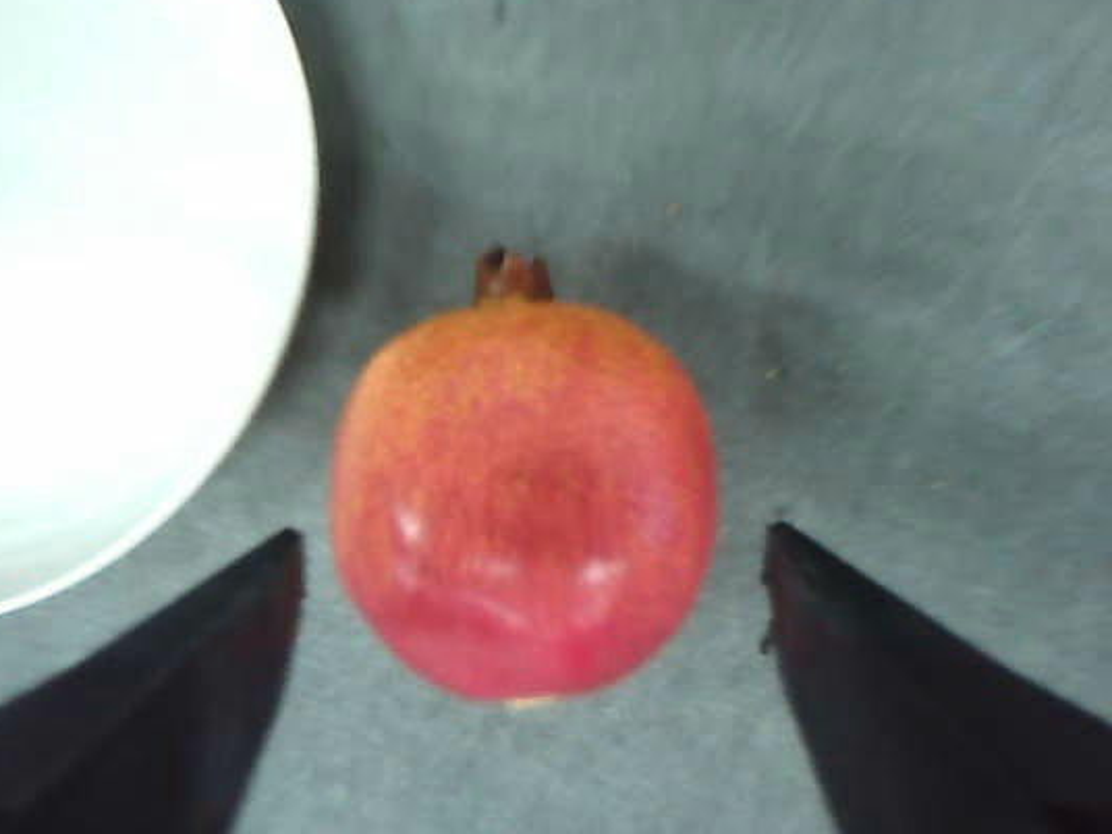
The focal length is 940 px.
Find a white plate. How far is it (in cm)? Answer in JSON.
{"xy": [90, 175], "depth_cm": 24.2}
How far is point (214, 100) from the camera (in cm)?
23.5
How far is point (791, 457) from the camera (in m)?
0.22
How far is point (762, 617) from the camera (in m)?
0.22
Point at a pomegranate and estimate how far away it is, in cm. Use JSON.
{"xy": [523, 465], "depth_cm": 15.4}
